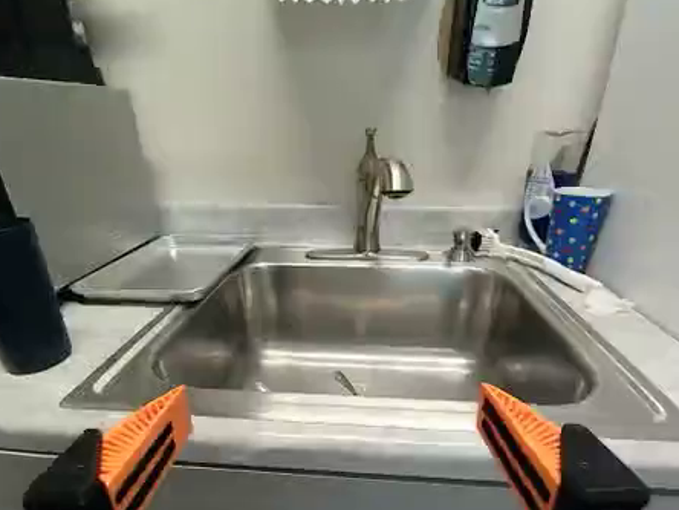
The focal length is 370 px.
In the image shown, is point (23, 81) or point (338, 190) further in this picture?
point (338, 190)

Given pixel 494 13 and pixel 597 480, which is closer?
pixel 597 480

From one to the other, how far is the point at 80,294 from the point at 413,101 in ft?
2.338

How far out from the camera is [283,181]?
86.5 centimetres

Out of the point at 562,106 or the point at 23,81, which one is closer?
the point at 23,81

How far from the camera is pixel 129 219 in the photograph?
738 mm

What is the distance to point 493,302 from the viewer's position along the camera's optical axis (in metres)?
0.693

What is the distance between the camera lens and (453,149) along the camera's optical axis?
0.822 metres

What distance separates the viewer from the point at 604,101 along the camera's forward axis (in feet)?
2.360

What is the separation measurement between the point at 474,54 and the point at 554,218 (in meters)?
0.317

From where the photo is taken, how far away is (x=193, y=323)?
54.4 centimetres

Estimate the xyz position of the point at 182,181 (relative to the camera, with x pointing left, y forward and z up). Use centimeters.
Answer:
(36.6, 87.9, 16.6)

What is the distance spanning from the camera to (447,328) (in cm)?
74.8

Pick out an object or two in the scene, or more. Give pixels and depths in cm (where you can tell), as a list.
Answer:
- sink faucet (370,199)
- metal tray (161,267): 72.2 cm
- dark blue cup (3,296): 37.2 cm
- dotted blue cup (577,227): 66.3 cm
- microwave (58,163): 57.0 cm

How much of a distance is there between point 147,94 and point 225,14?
230 millimetres

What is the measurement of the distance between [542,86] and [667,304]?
0.479m

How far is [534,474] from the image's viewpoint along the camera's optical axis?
0.119m

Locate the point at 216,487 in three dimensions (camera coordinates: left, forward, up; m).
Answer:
(0.124, 0.330, -0.233)
